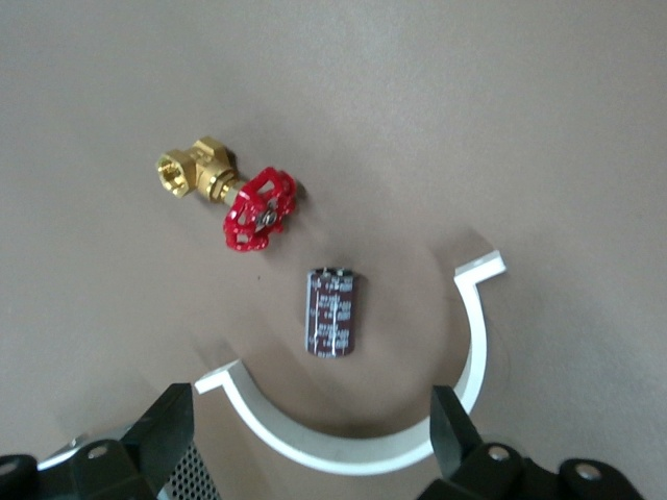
[request] am I lined up on the dark electrolytic capacitor to within 0.01 metres
Reply YES or NO.
[reply] NO
[request] The red handwheel: how far in front of the fingers, along the direction the hand points, in m? A rough figure will do. Number only.
[reply] 0.06
[request] Wrist camera view: which way, up or down, to aim the gripper at the red handwheel?
[reply] up
[request] Gripper needs to go left or right to reach the red handwheel?
[reply] left
[request] Please tell me the depth of the dark electrolytic capacitor as seen from the camera. [m] A rough figure will do. Number only.
[reply] 0.22
